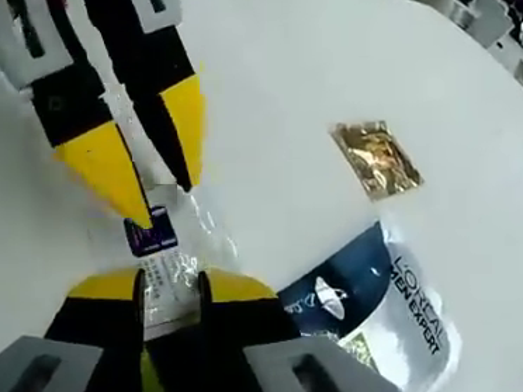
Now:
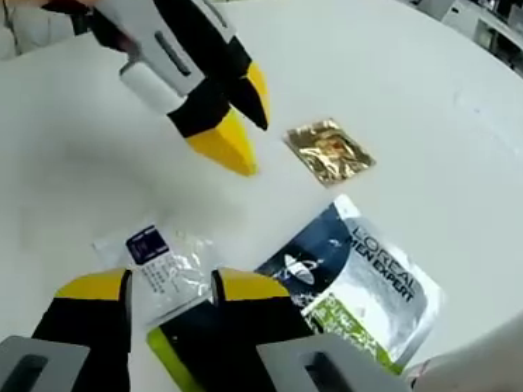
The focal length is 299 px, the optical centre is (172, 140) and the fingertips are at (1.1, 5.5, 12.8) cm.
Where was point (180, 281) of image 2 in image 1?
[181, 287]
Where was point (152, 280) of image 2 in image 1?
[148, 279]
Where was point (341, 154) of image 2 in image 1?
[391, 164]
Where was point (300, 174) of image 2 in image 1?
[345, 178]
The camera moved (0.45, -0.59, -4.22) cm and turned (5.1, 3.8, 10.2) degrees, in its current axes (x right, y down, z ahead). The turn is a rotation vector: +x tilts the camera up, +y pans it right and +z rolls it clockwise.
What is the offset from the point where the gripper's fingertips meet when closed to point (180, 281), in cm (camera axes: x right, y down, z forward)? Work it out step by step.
Same point in image 1: (181, 287)
Lens distortion: large, but it mostly cancels out here
Without the rotation = (181, 287) rotated by (-5.1, -3.8, -10.2) degrees = (191, 319)
Parallax in y = 319 - 281 = 38 px
Pixels from centre = 319 - 140 = 179 px
Depth = (focal length · move down - pixels from centre · move ahead) / parallax = (299 · (-0.59) - 179 · (-4.22)) / 38 = (-176.41 - (-755.38)) / 38 = 578.97 / 38 = 15.2 cm
Right of the camera ≈ 0.4 cm
Down from the camera ≈ 7.8 cm
From the fingertips = (right, down, depth) - fingertips = (0.4, 7.8, 15.2) - (1.1, 5.5, 12.8) = (-0.7, 2.3, 2.4) cm
Between the fingers? no
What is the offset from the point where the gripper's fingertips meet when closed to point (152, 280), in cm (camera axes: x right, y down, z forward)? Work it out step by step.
Same point in image 1: (148, 279)
Lens distortion: large, but it mostly cancels out here
Without the rotation = (148, 279) rotated by (-5.1, -3.8, -10.2) degrees = (155, 318)
Parallax in y = 318 - 280 = 38 px
Pixels from centre = 318 - 140 = 178 px
Depth = (focal length · move down - pixels from centre · move ahead) / parallax = (299 · (-0.59) - 178 · (-4.22)) / 38 = (-176.41 - (-751.16)) / 38 = 574.75 / 38 = 15.1 cm
Right of the camera ≈ -1.1 cm
Down from the camera ≈ 7.7 cm
From the fingertips = (right, down, depth) - fingertips = (-1.1, 7.7, 15.1) - (1.1, 5.5, 12.8) = (-2.2, 2.2, 2.3) cm
Between the fingers? no
